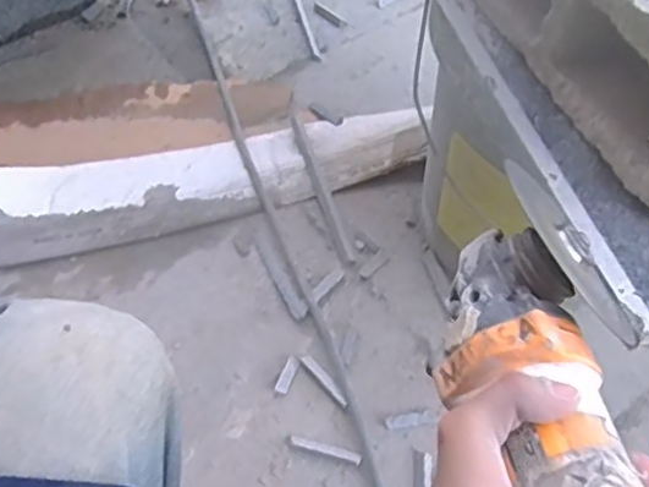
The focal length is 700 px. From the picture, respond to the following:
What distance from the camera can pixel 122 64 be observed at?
94.5cm

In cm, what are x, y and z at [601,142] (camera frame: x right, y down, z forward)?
(16.6, -6.0, 41.4)

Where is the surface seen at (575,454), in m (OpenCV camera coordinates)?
(0.100, 0.084, 0.276)

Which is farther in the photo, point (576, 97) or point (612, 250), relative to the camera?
point (576, 97)

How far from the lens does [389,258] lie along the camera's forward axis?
2.557 ft

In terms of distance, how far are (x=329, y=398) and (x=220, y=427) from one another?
107 mm

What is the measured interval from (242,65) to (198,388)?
0.47 m

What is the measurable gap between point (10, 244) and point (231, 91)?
0.34 m

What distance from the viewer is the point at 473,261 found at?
14.02 inches

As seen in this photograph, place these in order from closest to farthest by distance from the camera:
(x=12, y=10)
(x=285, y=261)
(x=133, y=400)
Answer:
1. (x=133, y=400)
2. (x=285, y=261)
3. (x=12, y=10)

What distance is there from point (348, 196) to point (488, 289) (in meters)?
0.50

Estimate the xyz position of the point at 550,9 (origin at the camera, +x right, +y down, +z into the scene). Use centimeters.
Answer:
(13.9, -14.4, 42.6)

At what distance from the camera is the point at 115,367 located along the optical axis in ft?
1.03

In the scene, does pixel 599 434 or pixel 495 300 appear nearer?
pixel 599 434

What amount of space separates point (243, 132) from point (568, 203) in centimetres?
54.4

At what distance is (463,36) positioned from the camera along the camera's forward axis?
0.49m

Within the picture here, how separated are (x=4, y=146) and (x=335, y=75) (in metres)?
0.42

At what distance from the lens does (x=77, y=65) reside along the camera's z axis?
946 millimetres

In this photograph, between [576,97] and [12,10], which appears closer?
[576,97]

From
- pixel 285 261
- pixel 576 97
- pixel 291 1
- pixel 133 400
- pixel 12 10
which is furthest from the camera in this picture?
pixel 291 1

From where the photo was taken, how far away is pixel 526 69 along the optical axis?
18.38 inches

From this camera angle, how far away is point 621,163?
402 millimetres

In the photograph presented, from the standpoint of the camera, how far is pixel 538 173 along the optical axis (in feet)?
1.36
